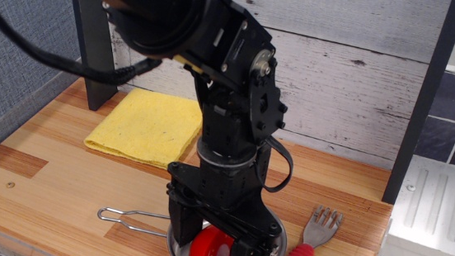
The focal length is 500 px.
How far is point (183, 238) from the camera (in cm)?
40.4
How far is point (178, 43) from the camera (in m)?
0.210
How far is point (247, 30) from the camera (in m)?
0.248
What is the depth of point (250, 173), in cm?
34.4
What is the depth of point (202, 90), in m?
0.311
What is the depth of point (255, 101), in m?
0.283
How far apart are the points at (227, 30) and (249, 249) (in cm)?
15.4
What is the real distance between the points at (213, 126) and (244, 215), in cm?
6.9
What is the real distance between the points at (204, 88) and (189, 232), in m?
0.136
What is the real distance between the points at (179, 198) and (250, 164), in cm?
6.7
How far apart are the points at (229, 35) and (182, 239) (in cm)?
19.5
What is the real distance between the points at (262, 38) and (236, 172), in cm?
9.4
